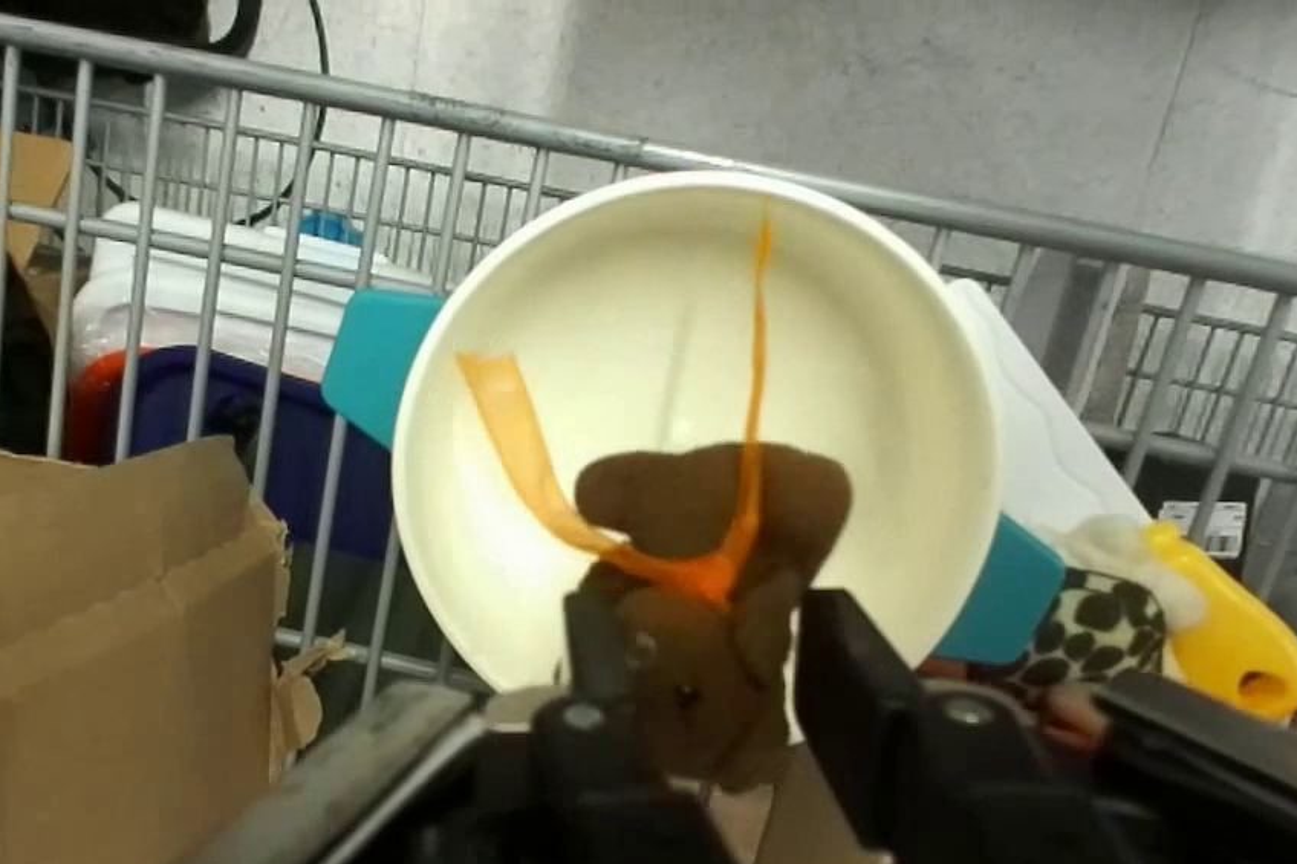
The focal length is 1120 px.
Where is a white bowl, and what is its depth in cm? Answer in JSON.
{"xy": [604, 295], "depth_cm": 25.4}
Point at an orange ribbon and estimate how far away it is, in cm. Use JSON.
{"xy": [488, 380], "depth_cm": 25.0}
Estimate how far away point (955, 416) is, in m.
0.23
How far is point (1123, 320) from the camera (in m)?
0.77
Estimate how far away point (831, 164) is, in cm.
95.0
